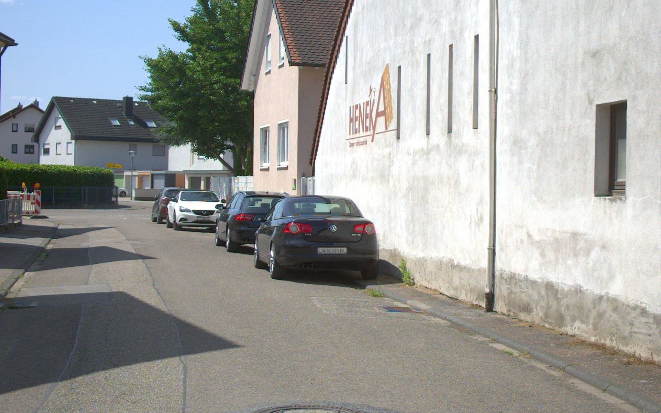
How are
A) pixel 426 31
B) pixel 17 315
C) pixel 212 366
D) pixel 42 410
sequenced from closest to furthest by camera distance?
pixel 42 410 < pixel 212 366 < pixel 17 315 < pixel 426 31

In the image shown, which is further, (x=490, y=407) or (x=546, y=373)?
(x=546, y=373)

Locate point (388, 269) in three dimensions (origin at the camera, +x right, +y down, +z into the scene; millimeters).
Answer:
(1009, 1122, 19864)

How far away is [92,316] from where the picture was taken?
14.0 meters

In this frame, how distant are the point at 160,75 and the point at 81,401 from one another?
1697 inches

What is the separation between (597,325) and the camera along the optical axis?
1168 cm

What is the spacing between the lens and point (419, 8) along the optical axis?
19.1 m

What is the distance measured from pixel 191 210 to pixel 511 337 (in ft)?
95.2

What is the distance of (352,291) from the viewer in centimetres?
1763

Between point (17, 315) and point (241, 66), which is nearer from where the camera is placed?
point (17, 315)

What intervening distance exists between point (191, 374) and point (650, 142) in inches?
178

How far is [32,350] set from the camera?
445 inches

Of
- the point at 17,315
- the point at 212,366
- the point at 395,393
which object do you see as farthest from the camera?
the point at 17,315

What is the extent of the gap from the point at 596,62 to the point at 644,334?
2831mm

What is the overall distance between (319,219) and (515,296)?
5409 millimetres

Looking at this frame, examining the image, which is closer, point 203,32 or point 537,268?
point 537,268

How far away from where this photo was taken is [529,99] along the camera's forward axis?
1371cm

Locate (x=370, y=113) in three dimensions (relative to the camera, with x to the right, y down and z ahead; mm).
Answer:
(829, -1735, 23210)

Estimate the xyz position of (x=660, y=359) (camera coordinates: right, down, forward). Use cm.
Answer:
(289, 135, 1026)

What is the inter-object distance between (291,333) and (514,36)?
481cm

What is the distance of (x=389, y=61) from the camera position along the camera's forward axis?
21.3m

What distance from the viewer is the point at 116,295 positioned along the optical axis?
16.2m

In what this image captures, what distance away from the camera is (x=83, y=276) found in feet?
64.3
